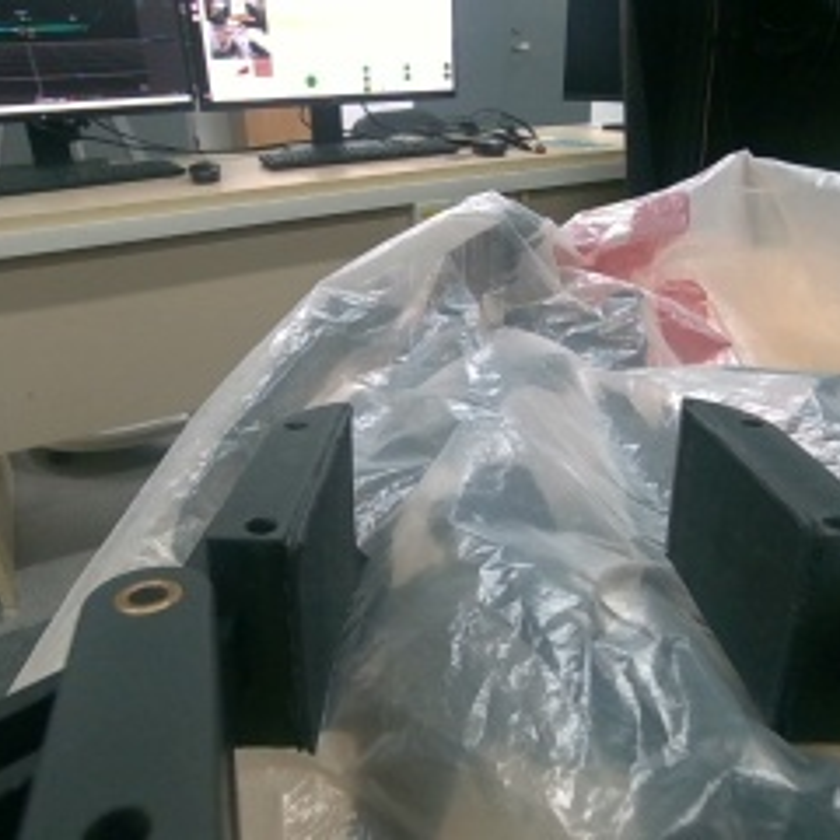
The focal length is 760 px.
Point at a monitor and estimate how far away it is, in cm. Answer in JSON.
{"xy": [316, 54], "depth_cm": 166.8}
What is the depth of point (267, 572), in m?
0.069
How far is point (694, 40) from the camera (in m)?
1.297
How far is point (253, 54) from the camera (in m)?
1.618
